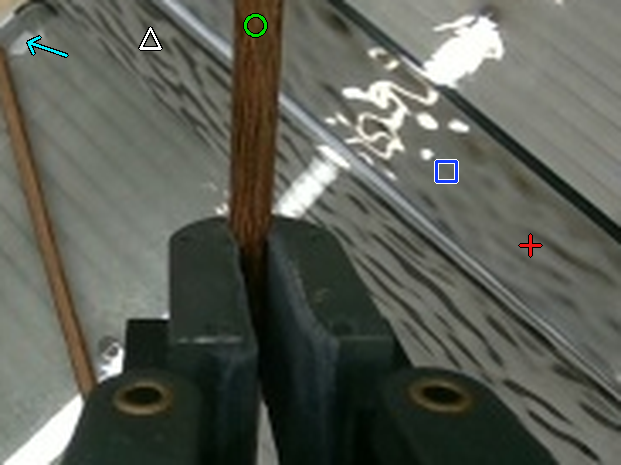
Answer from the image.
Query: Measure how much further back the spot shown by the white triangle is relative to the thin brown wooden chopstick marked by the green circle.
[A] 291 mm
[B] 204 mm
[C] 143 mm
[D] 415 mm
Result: C
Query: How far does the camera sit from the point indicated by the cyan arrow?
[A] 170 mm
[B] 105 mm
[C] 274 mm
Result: C
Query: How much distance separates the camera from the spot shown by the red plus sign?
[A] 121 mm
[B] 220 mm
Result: B
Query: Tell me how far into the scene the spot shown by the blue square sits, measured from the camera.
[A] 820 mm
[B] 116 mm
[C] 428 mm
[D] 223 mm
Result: D
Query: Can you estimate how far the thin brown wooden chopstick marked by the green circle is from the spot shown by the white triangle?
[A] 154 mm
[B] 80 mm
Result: A
